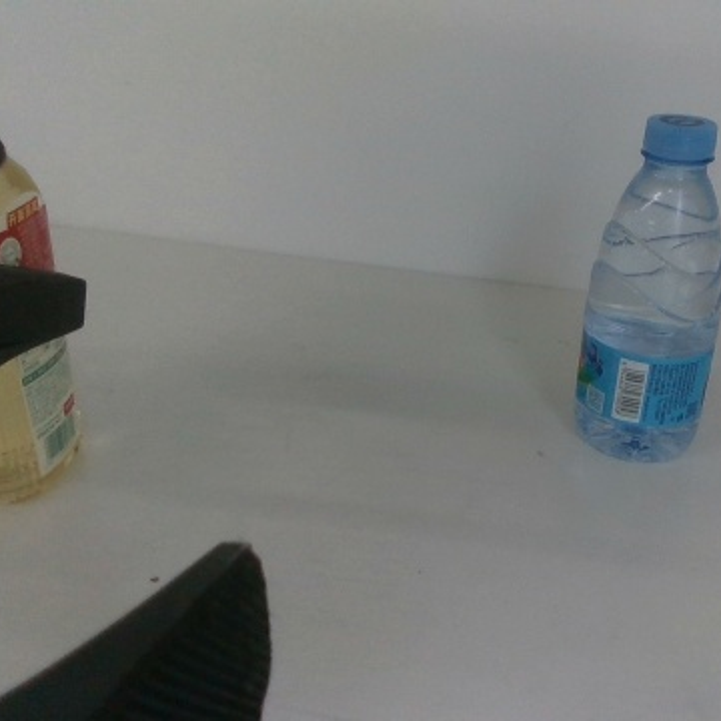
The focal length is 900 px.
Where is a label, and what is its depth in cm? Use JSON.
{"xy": [639, 389], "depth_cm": 44.0}
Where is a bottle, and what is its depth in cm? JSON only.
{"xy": [651, 313], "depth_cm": 42.3}
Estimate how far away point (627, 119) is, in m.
0.596
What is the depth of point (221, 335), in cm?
56.0
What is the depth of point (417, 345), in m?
0.572
